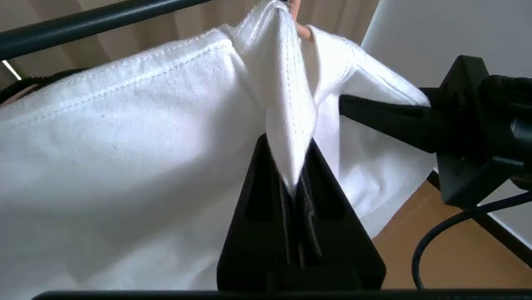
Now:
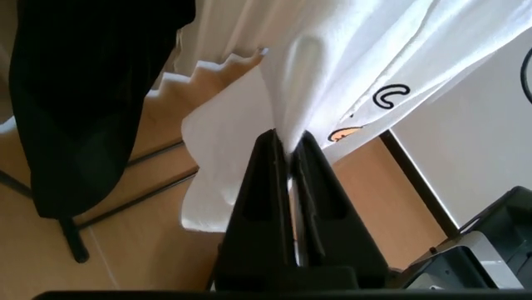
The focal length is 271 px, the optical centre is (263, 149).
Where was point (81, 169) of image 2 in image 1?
out of view
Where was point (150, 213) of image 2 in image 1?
out of view
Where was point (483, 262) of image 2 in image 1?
out of view
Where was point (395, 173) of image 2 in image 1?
[465, 228]
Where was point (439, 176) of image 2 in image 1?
[527, 226]
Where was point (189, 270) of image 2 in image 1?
out of view
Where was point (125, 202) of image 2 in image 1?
out of view
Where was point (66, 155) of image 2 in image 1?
out of view
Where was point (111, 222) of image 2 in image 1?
out of view
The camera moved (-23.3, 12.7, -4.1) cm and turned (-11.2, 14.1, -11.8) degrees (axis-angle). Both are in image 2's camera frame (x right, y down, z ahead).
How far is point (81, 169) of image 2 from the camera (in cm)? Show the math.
In image 1: out of view, so can't triangulate
Estimated depth ~ 38.6 cm
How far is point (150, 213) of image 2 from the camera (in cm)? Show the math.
In image 1: out of view, so can't triangulate
Estimated depth ~ 115.6 cm
